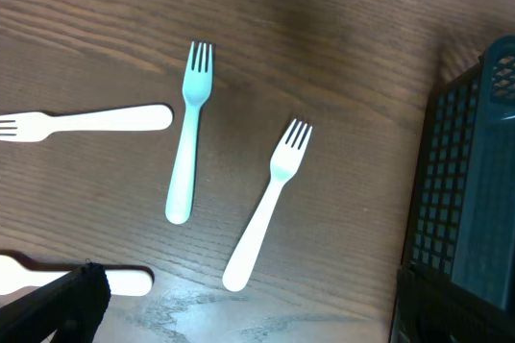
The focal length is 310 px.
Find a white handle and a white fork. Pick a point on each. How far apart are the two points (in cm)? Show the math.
White handle: at (237, 274), depth ≈ 28.0 cm
White fork: at (30, 126), depth ≈ 27.4 cm
Offset across the image ≈ 22.7 cm
Depth offset = 28.0 - 27.4 = 0.6 cm
Straight-line distance = sqrt(offset across the image^2 + depth offset^2) = sqrt(22.7^2 + 0.6^2) = 22.7 cm
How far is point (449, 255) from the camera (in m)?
0.220
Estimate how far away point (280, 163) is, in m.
0.282
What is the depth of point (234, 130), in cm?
28.5
